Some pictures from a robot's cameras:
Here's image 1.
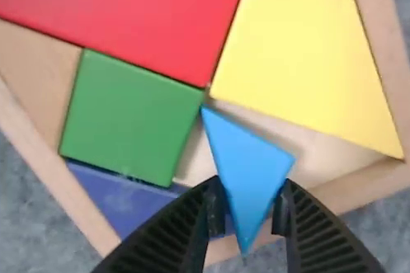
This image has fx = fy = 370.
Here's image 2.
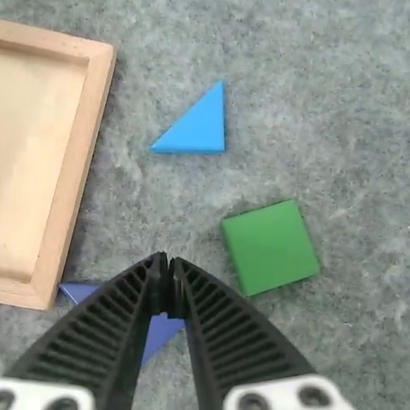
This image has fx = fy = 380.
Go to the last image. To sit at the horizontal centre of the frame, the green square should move left.
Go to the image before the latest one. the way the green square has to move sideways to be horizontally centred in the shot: right.
